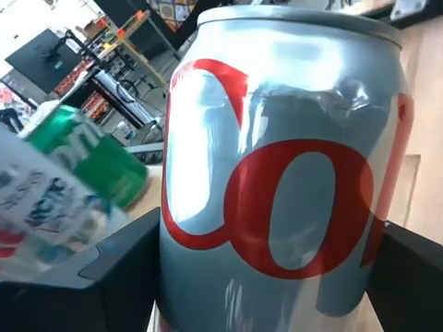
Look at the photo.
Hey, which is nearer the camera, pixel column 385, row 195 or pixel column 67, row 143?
Pixel column 385, row 195.

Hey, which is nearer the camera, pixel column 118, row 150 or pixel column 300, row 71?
Pixel column 300, row 71.

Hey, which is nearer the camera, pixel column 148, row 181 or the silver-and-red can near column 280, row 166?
The silver-and-red can near column 280, row 166.

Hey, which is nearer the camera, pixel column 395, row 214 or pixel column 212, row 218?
Pixel column 212, row 218.

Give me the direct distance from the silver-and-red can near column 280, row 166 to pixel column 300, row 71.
Roughly 2.0 cm.

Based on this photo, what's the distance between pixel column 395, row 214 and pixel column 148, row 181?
Roughly 26.4 cm.

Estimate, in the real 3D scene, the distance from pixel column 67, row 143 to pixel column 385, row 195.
Roughly 28.4 cm.

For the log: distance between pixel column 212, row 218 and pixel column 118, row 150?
Roughly 28.2 cm.

